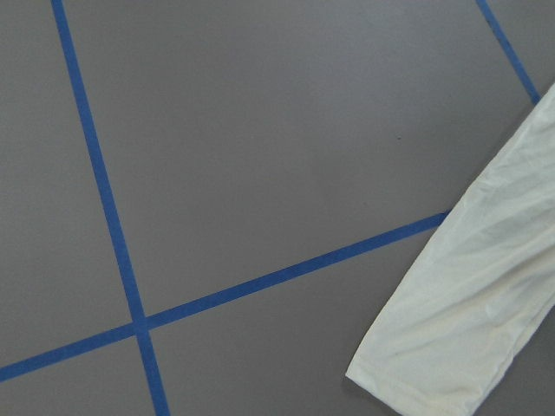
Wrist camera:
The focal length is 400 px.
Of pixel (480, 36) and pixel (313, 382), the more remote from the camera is pixel (480, 36).
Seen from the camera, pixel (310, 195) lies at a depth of 0.348m.
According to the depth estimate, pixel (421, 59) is 0.388m from the camera.
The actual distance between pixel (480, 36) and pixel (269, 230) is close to 0.287m.
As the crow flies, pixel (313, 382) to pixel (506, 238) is 0.200m.
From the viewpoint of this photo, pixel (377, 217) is 0.345m away.
